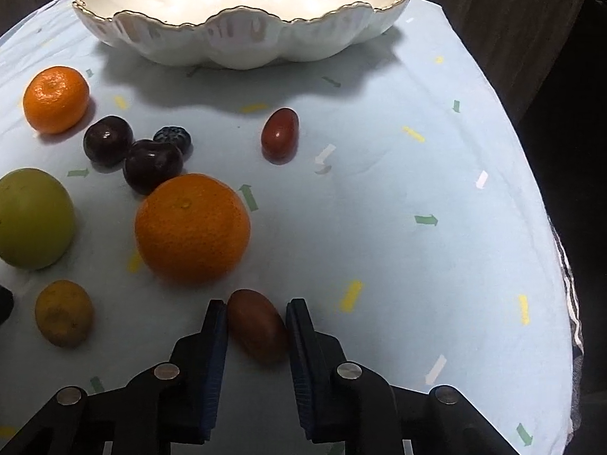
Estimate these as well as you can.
If the red oval fruit at pixel x=279, y=137 drifted to the right in the image and the green fruit at pixel x=28, y=211 didn't move, would the two get closer horizontally?
[A] no
[B] yes
A
If the red oval fruit at pixel x=279, y=137 stays put and the green fruit at pixel x=28, y=211 is nudged so they touch, which way is the green fruit at pixel x=28, y=211 nudged, right or left, as the camera sees it?
[A] right
[B] left
A
